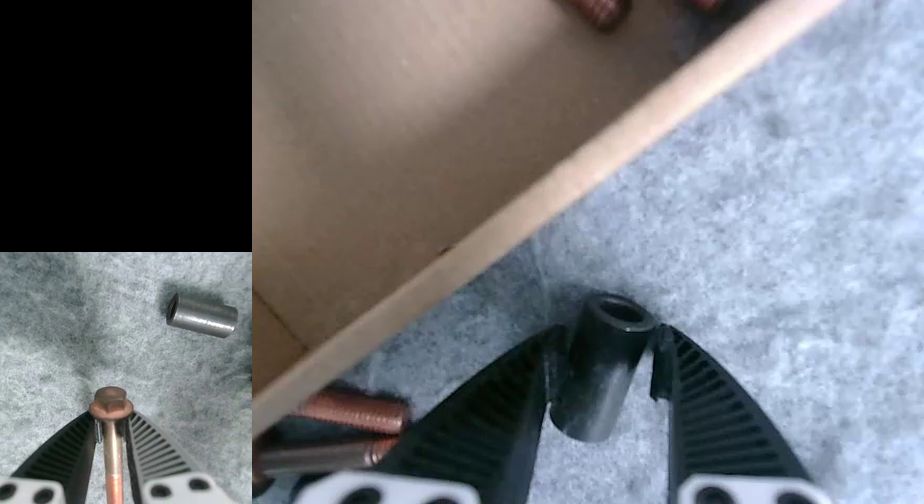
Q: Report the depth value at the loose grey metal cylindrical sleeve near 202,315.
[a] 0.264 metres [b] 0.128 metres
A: [b] 0.128 metres
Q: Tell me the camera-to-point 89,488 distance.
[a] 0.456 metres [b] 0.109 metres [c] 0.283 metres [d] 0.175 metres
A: [d] 0.175 metres
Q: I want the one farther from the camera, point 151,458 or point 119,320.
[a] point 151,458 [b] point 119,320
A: [b] point 119,320
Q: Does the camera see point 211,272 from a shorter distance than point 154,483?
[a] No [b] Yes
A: [a] No
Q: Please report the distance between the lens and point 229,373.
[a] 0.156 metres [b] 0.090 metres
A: [a] 0.156 metres
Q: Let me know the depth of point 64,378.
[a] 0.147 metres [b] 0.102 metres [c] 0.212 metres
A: [a] 0.147 metres
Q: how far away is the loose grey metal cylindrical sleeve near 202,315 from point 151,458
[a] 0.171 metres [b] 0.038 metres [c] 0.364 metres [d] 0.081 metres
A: [d] 0.081 metres
